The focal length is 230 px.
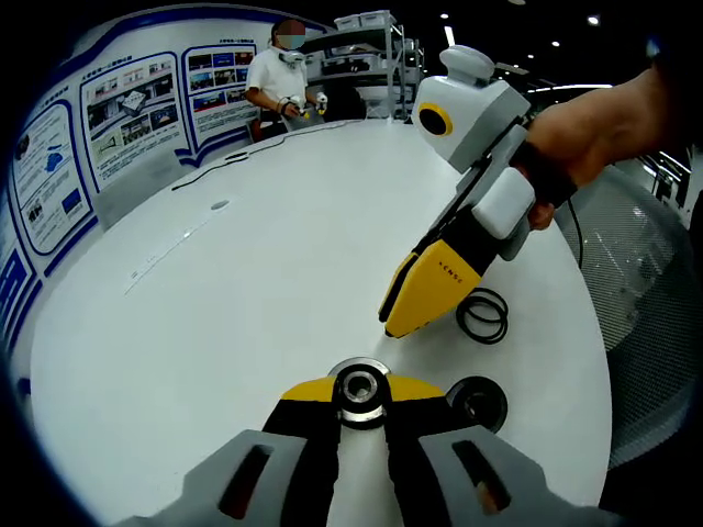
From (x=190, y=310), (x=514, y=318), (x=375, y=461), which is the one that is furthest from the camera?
(x=190, y=310)

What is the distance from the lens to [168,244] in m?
0.295

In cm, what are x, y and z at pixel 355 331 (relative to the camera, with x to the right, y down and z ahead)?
(-0.1, 4.7, 17.2)

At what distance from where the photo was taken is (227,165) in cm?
66.5

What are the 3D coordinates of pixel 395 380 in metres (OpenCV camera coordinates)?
(0.019, 0.053, 0.101)

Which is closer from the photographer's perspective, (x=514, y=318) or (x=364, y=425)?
(x=364, y=425)

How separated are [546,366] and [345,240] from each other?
237 millimetres

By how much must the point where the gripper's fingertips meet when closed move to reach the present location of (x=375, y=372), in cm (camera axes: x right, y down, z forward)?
(0.7, 0.1, 0.9)

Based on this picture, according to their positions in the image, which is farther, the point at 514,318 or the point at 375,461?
the point at 514,318

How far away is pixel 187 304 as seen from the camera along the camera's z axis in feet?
0.643

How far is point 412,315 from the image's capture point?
0.355ft

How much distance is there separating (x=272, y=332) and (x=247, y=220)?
216 millimetres

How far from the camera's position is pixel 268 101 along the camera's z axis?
3.478 feet

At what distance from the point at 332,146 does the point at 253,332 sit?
0.670 m

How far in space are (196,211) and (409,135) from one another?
80.3 cm

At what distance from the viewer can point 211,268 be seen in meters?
0.239

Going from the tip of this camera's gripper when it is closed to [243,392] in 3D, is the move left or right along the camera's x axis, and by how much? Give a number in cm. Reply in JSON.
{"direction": "left", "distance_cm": 8.3}

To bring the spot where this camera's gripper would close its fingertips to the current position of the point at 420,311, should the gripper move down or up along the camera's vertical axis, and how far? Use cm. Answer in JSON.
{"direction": "up", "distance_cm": 3.9}

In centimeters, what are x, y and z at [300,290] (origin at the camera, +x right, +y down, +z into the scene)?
(-5.1, 1.9, 20.6)

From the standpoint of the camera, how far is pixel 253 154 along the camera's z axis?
744mm

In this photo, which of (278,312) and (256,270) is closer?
(278,312)

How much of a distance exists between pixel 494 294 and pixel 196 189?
706mm

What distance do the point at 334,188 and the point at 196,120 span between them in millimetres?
2206

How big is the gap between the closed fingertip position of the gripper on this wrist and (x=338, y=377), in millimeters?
13

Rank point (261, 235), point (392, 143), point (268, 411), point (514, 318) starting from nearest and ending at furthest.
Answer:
point (268, 411) → point (514, 318) → point (261, 235) → point (392, 143)

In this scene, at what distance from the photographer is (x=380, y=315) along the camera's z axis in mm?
144

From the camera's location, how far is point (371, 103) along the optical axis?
2.081 m
